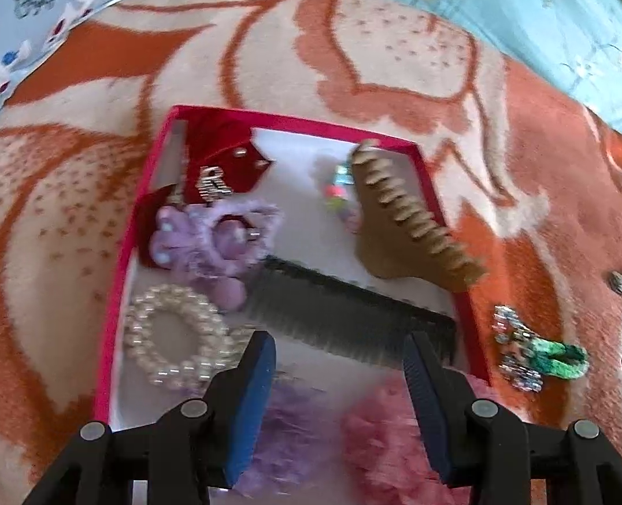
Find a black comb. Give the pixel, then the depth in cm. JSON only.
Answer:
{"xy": [355, 315], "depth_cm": 21.1}

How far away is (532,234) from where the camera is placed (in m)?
0.33

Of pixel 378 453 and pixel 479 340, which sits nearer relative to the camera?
pixel 378 453

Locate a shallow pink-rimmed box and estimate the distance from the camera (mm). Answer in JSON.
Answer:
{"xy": [115, 286], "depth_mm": 164}

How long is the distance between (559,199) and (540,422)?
0.931 feet

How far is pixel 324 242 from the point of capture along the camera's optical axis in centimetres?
24.3

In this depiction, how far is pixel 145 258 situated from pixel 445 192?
260 millimetres

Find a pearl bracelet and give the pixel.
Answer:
(170, 332)

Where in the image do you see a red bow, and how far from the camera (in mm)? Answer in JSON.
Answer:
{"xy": [222, 147], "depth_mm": 230}

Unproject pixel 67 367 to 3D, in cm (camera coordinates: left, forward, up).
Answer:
(13.3, 15.3, -6.2)

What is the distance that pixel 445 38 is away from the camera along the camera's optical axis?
387 millimetres

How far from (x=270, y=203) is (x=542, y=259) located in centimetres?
28.0

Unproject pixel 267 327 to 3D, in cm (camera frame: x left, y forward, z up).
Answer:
(2.4, 19.0, -4.1)

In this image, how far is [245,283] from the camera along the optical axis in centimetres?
19.0

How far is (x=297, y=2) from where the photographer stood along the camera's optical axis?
367 mm

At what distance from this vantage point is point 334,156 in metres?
0.29

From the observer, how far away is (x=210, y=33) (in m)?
0.33

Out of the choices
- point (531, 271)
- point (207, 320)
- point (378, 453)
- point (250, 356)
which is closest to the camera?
point (250, 356)

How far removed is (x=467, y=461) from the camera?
62 millimetres

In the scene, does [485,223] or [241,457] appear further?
[485,223]

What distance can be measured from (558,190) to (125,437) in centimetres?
48.0
